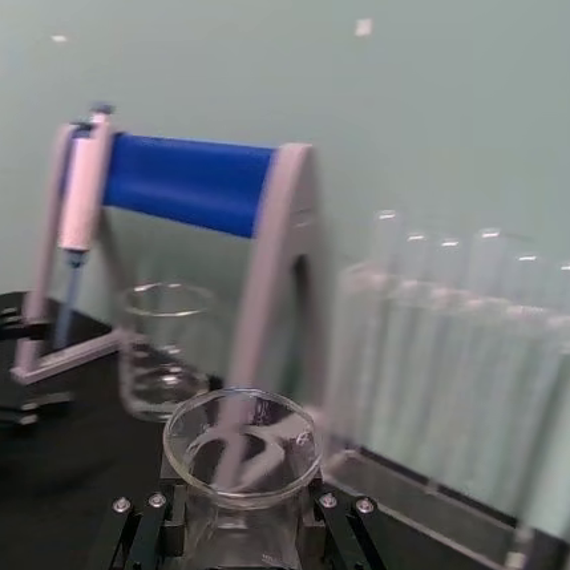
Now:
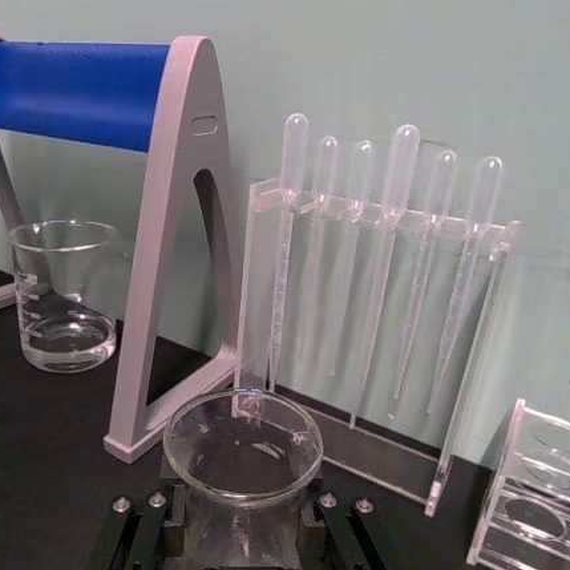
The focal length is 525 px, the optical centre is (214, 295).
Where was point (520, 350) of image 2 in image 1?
out of view
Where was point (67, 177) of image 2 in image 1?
[165, 242]
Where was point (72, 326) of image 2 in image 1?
[164, 379]
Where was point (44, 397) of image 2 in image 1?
[144, 445]
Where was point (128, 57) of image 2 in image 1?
[239, 158]
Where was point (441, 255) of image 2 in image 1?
[520, 338]
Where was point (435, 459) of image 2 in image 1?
[512, 528]
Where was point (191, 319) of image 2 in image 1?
[275, 378]
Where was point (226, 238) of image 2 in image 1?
[316, 311]
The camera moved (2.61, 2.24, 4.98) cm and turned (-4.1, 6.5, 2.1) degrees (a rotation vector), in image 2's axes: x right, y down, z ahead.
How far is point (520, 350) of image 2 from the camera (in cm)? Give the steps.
Same point in image 1: out of view, so can't triangulate
Depth by eye ≈ 34.1 cm
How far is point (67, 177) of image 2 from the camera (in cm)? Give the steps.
Same point in image 1: (165, 242)
Lens distortion: small
Corrected for the turn = (165, 242) rotated by (4.1, -6.5, -2.1) degrees = (101, 205)
Parallax in x = 101 - 67 = 34 px
Pixels from centre = 101 - 214 = -113 px
Depth = (focal length × move right - pixels from centre × move ahead) / parallax = (525 × 2.61 - (-113) × 4.98) / 34 = (1370.25 - (-562.74)) / 34 = 1932.99 / 34 = 56.9 cm
